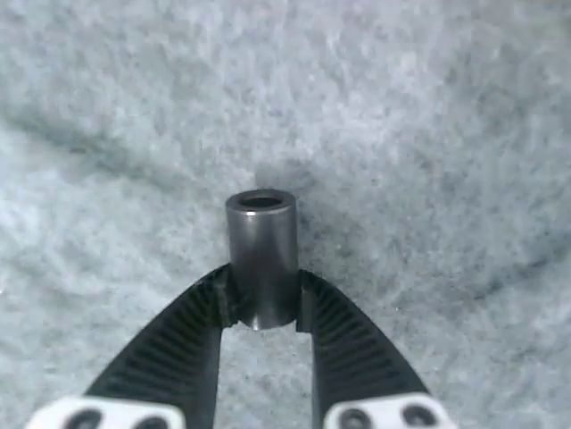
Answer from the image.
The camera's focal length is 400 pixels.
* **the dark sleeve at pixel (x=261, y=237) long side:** 1.5 inches
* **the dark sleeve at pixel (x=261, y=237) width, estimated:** 0.7 inches
